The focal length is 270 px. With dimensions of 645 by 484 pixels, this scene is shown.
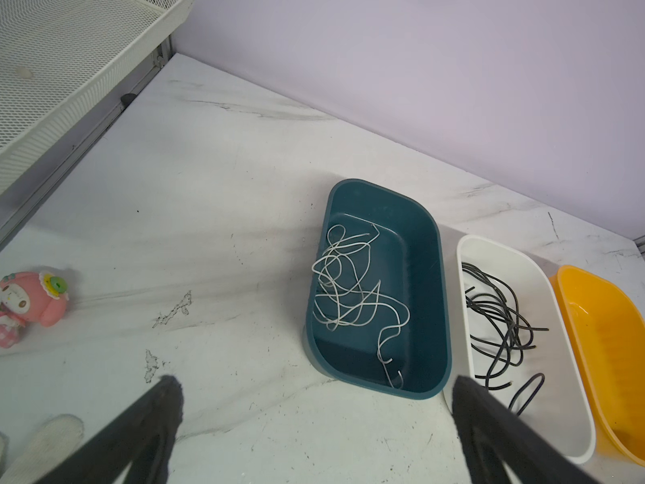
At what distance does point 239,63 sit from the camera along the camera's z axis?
1.709 feet

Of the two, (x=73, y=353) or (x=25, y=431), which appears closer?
(x=25, y=431)

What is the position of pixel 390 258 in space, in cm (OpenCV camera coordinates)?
(10.2, 2.3, 40.9)

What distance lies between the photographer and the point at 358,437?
29.1 centimetres

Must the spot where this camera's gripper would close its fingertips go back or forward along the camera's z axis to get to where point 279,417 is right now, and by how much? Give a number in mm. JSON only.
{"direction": "forward", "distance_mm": 182}

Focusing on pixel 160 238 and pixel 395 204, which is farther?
pixel 395 204

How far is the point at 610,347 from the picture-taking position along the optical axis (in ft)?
1.48

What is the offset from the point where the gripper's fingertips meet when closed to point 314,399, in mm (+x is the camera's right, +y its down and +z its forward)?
(-7, 108, 199)

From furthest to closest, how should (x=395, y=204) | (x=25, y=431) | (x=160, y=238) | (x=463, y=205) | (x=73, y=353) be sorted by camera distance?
(x=463, y=205) > (x=395, y=204) > (x=160, y=238) > (x=73, y=353) > (x=25, y=431)

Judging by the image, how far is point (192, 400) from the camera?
0.26 m

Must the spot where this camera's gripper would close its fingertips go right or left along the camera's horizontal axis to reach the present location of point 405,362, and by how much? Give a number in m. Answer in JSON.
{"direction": "right", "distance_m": 0.104}

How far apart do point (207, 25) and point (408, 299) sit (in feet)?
1.81

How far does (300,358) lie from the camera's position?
0.31 meters

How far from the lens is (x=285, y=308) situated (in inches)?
12.98

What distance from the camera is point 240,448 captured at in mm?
256

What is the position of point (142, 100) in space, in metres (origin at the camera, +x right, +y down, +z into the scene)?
(-0.276, -0.202, 0.411)

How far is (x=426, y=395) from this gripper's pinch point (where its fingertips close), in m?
0.22

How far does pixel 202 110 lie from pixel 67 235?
0.26 metres

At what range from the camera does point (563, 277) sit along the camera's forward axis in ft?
1.47

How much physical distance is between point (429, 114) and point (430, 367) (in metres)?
0.45

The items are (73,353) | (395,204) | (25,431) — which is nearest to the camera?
(25,431)

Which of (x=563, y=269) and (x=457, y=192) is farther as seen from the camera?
(x=457, y=192)

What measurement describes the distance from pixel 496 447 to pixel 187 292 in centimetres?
30.3

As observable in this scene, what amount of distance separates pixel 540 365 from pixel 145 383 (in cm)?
48.2

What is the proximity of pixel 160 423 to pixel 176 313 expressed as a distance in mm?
240

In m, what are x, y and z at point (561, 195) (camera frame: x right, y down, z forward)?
(0.562, -0.101, 0.641)

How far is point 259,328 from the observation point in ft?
1.02
